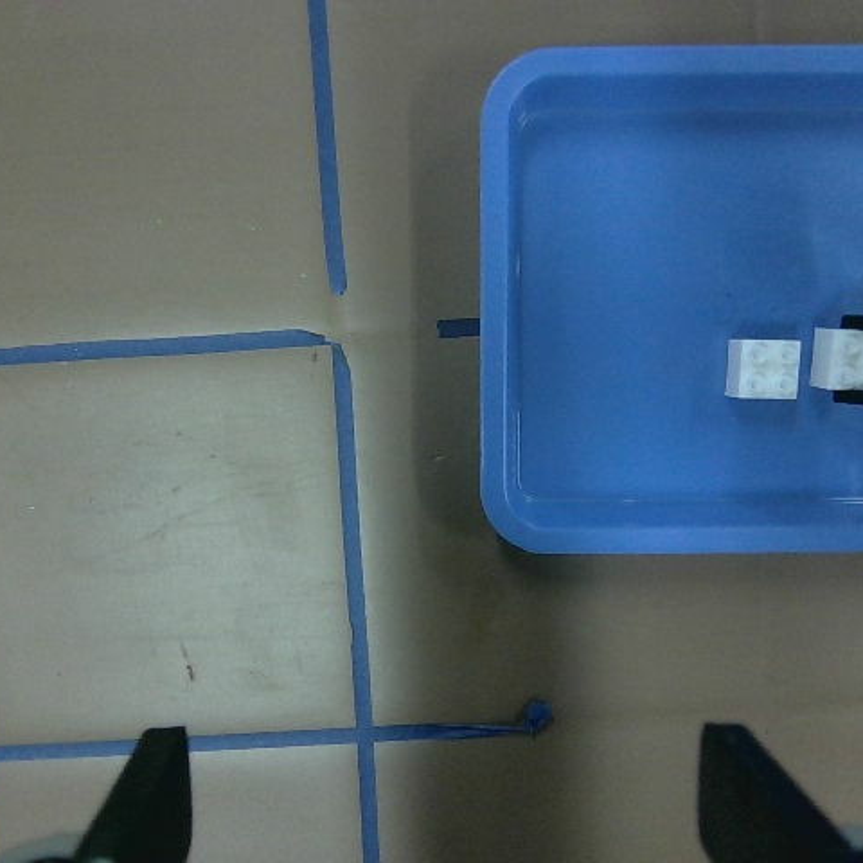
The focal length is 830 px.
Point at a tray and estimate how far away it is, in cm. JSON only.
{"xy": [615, 270], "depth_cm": 46.5}
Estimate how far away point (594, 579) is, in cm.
48.7
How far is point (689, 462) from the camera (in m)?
0.477
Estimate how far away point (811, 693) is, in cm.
49.3
